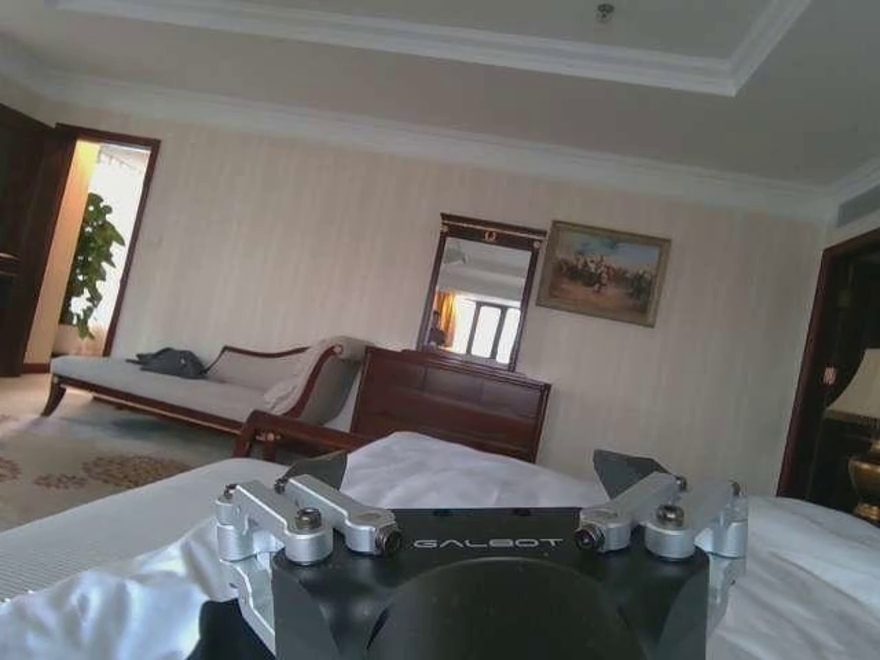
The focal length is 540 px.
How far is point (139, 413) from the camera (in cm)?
368.6
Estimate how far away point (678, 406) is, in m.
3.403
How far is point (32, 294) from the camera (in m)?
4.010
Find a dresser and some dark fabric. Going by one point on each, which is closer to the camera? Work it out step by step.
Dresser: at (477, 406), depth ≈ 315.0 cm
Dark fabric: at (169, 360), depth ≈ 355.9 cm
Depths: 315.0 < 355.9
Answer: dresser
